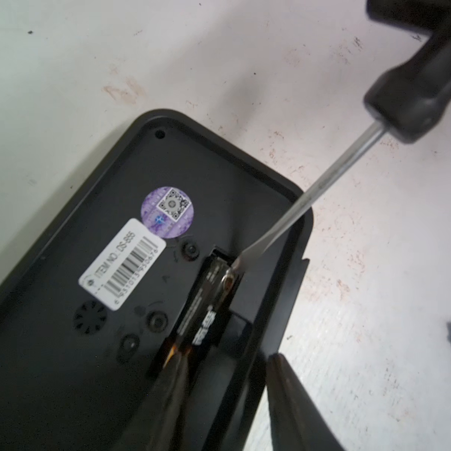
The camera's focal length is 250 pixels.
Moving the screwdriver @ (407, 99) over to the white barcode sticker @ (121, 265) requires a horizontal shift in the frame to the left.
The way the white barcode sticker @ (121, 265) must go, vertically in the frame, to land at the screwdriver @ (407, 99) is up.
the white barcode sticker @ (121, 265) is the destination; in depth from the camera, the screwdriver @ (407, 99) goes farther
